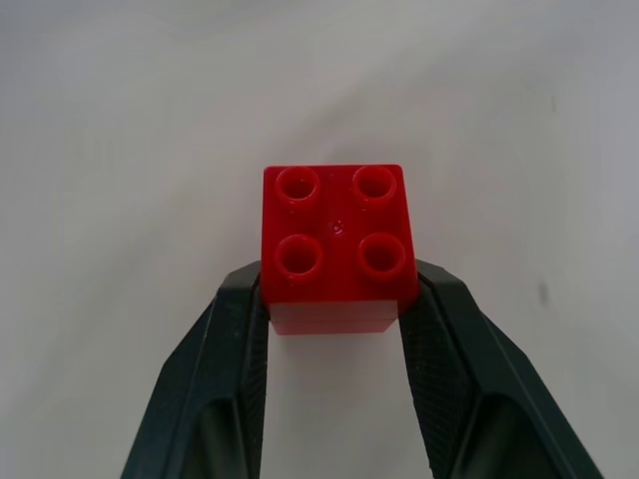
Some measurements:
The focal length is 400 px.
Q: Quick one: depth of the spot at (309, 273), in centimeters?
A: The depth is 7.6 cm.
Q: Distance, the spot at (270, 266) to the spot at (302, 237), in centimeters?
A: They're about 0.9 cm apart.
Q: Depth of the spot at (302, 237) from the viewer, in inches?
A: 3.1 in.
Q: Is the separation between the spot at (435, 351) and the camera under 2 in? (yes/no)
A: No.
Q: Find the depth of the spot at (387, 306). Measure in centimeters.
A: About 8.2 cm.
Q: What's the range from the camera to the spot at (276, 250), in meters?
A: Depth: 0.077 m.
